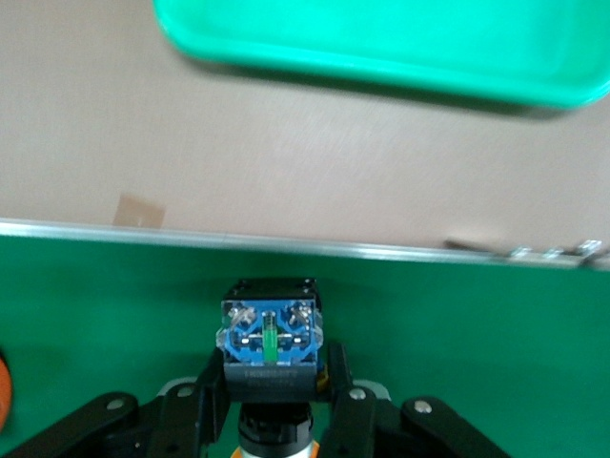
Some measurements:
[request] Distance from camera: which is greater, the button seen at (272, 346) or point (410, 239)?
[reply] point (410, 239)
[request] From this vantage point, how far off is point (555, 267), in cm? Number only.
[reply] 16.0
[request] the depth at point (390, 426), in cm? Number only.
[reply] 10.7
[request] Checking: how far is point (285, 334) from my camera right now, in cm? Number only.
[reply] 12.8
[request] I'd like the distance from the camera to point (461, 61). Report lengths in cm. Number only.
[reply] 21.5
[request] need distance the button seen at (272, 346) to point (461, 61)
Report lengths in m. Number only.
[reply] 0.194
